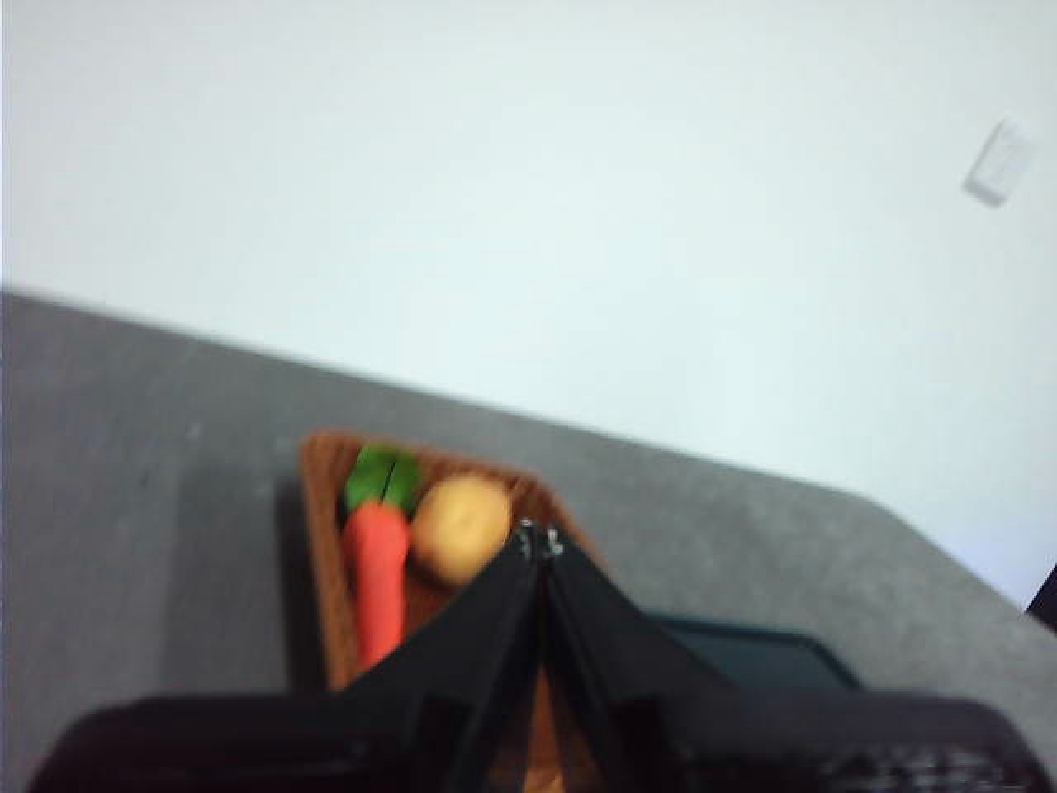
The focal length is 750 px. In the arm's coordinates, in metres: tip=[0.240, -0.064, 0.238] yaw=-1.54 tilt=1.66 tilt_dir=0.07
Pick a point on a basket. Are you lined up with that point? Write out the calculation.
Basket: pixel (331, 579)
Where the gripper would land if lowered vertically: below the picture
Offset right in the picture: about -0.051 m
Offset up in the picture: about 0.214 m
Picture right, in the arm's axes = (cos(yaw), sin(yaw)) = (cos(-1.54), sin(-1.54)) = (0.031, -1.000)
Picture up, in the arm's axes = (-sin(yaw), cos(yaw)) = (1.000, 0.031)
Move = offset right * picture right + offset up * picture up = -0.051 * (0.031, -1.000) + 0.214 * (1.000, 0.031) = (0.212, 0.058) m
Target = tip + move = (0.240, -0.064) + (0.212, 0.058) = (0.452, -0.006) m
Length of the move = sqrt(0.212^2 + 0.058^2) = 0.220 m
Lined up (within 0.02 m)? 0.220 >= 0.02, so no
